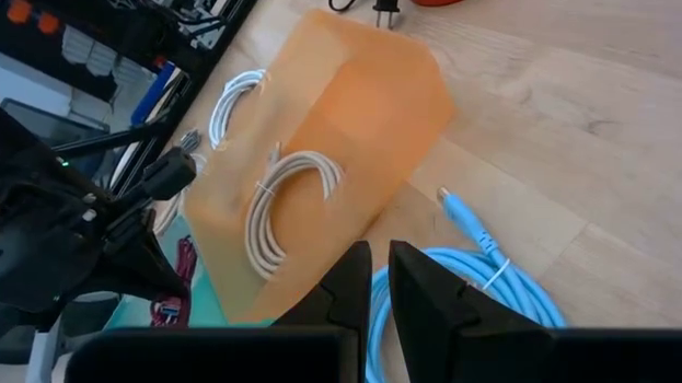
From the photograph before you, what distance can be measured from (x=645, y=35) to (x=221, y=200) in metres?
0.396

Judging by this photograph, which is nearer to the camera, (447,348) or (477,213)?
(447,348)

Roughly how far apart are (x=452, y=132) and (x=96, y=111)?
410.9 cm

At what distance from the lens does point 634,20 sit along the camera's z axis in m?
0.227

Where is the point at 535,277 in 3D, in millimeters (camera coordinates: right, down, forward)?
(119, 52, 215)

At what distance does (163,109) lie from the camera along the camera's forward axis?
0.675 meters

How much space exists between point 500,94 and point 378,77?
0.130 m

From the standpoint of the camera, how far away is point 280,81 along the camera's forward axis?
39.4 centimetres

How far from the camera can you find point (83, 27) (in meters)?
0.493

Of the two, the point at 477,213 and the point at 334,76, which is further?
the point at 334,76

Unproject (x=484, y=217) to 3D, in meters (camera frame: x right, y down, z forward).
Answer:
(0.100, 0.018, 0.246)

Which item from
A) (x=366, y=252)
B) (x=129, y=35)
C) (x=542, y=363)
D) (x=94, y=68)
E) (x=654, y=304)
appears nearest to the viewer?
(x=542, y=363)

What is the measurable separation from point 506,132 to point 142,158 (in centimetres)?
63.8

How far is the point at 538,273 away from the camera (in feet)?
0.703

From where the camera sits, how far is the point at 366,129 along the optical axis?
13.65 inches

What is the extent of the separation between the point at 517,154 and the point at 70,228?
0.288 meters

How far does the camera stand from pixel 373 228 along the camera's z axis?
303mm

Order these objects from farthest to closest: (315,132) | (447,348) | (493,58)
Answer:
(315,132) → (493,58) → (447,348)

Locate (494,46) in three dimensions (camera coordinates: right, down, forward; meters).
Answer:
(0.124, -0.117, 0.286)

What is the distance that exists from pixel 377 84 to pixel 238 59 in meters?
0.331

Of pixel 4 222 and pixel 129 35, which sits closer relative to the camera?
pixel 4 222

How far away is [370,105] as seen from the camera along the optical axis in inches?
13.92

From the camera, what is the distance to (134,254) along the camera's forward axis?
263 millimetres
